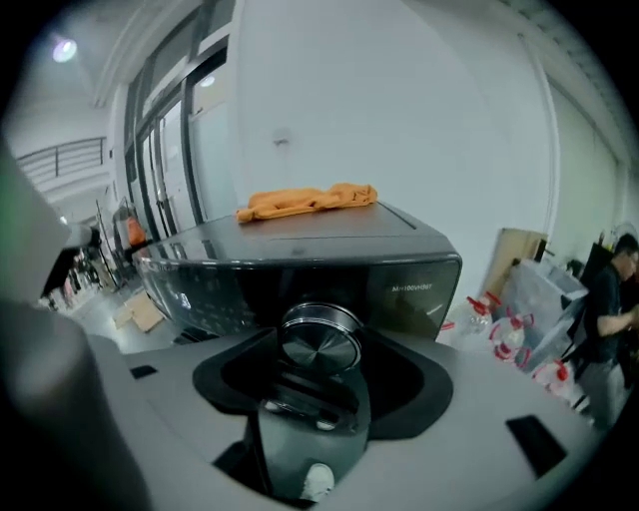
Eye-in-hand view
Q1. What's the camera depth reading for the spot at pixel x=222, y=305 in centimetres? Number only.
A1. 13.0

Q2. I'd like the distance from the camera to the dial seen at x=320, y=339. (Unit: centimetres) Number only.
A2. 9.6

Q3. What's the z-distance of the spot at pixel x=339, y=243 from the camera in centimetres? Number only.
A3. 13.3

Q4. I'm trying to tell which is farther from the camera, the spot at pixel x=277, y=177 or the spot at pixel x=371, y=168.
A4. spot at pixel x=277, y=177

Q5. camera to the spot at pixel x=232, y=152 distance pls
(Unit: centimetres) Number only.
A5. 81.3

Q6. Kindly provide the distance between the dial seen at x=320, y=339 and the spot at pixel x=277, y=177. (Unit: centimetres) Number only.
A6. 93.5

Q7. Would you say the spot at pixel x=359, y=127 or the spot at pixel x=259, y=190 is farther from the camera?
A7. spot at pixel x=259, y=190

